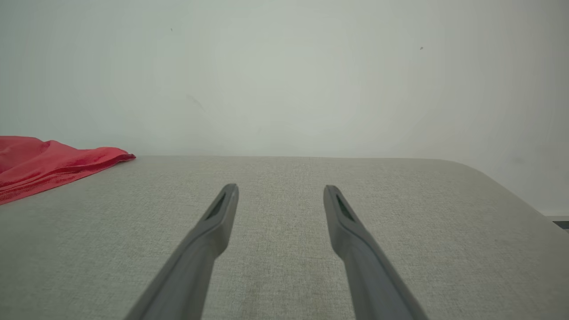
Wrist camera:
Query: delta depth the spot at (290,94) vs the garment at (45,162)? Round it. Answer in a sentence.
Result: I'd say 19 cm.
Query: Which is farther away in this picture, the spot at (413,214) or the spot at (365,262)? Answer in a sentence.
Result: My answer is the spot at (413,214).
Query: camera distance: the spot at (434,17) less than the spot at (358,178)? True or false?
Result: False.
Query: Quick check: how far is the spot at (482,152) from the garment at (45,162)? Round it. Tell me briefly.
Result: About 94 cm apart.
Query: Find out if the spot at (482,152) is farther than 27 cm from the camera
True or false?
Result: True.
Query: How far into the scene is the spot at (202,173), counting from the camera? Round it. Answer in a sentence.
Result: The spot at (202,173) sits about 35 cm away.
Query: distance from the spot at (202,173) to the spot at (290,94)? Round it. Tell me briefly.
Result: ~29 cm
